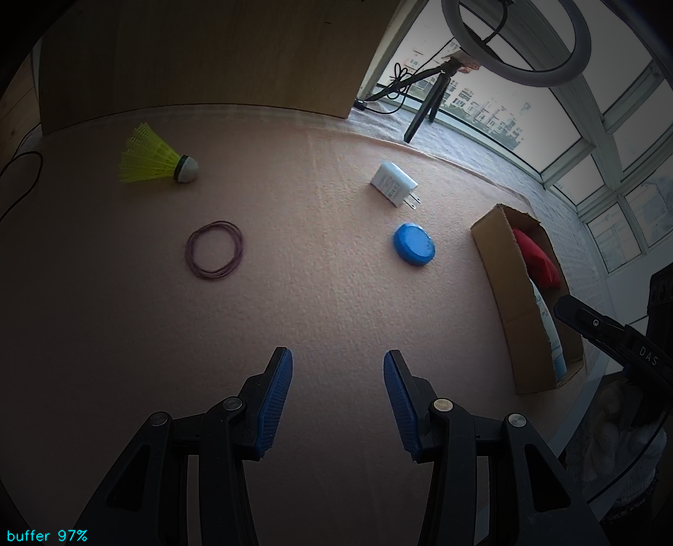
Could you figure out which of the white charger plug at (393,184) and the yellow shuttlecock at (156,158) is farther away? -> It would be the white charger plug.
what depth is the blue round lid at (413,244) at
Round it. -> Approximately 26 centimeters.
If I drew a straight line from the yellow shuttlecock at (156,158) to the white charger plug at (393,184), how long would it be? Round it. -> ~25 centimeters
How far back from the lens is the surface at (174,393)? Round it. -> 14 centimeters or so.
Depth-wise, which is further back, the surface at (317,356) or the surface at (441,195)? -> Looks like the surface at (441,195).
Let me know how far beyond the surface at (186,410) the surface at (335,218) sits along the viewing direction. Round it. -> Something like 11 centimeters.
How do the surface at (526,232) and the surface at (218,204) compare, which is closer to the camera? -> The nearer one is the surface at (218,204).
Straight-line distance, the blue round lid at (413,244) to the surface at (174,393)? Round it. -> Roughly 26 centimeters.
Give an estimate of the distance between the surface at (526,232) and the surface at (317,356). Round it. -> Straight line: 42 centimeters.
